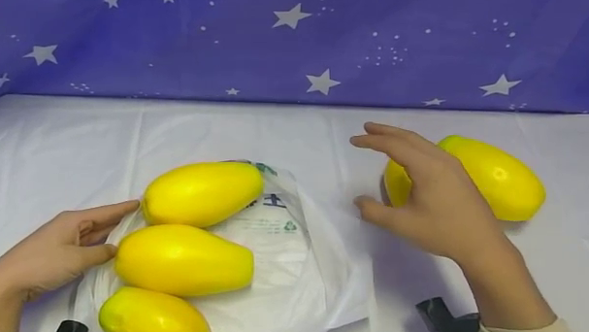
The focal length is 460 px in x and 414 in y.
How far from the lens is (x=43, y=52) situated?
587mm

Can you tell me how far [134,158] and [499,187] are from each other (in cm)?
44.9

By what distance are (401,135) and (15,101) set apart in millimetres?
548

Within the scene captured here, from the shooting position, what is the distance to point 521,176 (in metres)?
0.56

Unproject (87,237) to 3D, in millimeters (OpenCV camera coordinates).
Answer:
(-217, 83, 457)

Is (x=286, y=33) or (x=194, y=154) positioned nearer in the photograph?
(x=286, y=33)

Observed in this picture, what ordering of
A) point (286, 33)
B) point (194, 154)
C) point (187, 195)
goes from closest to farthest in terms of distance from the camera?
point (187, 195) → point (286, 33) → point (194, 154)

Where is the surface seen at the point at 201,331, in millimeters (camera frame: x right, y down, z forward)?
(-88, 172, 424)

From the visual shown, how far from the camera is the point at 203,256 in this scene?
44.3cm

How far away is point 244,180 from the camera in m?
0.53

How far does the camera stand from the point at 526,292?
38.1 cm

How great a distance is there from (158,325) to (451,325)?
10.41 inches

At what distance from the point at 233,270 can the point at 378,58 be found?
358 millimetres

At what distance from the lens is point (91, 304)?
0.44 metres

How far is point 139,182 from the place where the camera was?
572 mm

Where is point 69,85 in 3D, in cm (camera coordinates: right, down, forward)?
(-32.6, -12.9, 62.2)

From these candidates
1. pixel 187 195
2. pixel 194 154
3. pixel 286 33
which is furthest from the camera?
pixel 194 154

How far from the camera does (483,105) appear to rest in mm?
706

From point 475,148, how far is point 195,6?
1.266 feet

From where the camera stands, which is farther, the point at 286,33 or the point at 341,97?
the point at 341,97

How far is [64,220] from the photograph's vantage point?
16.62 inches

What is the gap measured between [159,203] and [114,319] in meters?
0.14
